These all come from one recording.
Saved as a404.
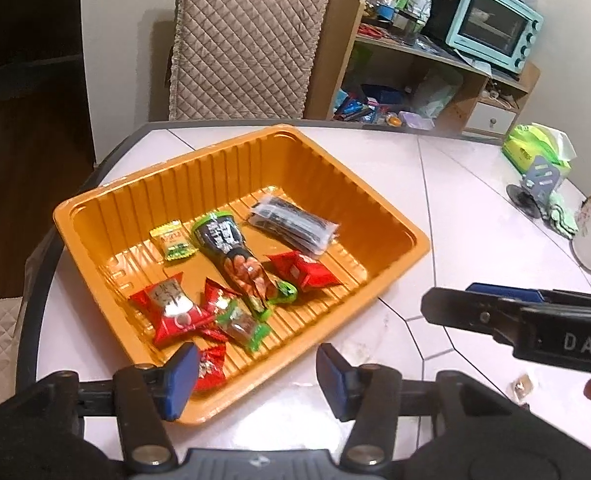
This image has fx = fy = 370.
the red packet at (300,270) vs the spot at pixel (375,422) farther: the red packet at (300,270)
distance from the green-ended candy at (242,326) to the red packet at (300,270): 73 mm
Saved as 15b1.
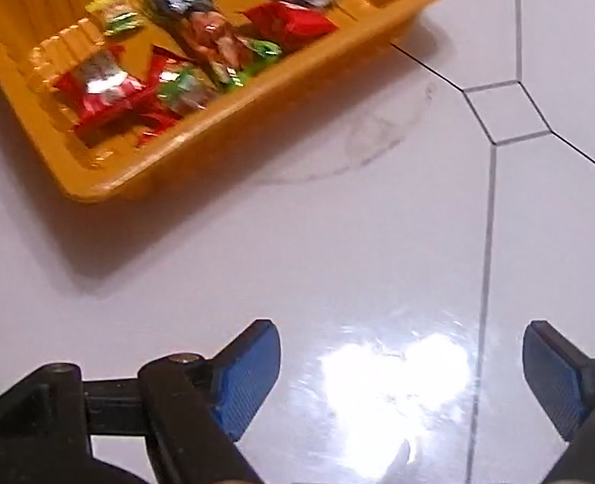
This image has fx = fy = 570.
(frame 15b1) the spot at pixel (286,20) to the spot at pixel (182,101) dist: 79 mm
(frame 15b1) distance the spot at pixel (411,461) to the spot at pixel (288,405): 62 mm
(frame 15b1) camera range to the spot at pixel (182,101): 314 mm
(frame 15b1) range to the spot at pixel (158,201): 308 mm
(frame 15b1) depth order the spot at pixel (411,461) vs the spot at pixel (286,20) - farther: the spot at pixel (286,20)
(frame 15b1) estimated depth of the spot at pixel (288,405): 260 mm
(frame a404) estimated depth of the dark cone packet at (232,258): 320 mm
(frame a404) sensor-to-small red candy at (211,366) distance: 252 mm
